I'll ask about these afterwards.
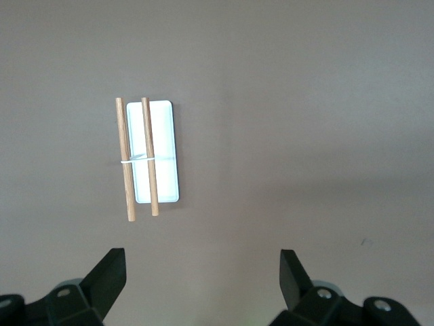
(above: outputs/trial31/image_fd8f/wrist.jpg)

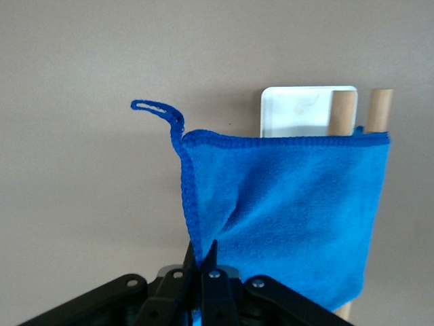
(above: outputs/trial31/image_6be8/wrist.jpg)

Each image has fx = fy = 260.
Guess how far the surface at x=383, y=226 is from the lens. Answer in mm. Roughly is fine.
345
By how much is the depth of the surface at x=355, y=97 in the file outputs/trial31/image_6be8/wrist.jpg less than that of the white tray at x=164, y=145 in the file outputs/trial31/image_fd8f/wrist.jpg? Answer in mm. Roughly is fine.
452
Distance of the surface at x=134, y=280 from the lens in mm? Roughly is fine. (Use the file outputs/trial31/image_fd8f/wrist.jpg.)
678
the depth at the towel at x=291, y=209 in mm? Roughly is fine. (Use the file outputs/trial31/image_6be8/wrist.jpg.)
194
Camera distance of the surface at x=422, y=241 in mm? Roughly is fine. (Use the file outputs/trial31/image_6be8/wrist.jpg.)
349
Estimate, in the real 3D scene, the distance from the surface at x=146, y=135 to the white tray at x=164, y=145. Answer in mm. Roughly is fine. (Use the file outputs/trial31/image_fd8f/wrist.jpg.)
108
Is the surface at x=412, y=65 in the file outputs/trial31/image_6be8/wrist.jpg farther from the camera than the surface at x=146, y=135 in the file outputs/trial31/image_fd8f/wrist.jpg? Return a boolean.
False
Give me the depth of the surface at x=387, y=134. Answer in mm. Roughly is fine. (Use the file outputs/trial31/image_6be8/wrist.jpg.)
196
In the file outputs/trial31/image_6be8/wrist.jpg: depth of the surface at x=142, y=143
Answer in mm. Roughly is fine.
320
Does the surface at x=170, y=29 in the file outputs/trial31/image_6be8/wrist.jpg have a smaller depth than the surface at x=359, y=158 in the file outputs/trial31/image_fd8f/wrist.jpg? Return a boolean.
True
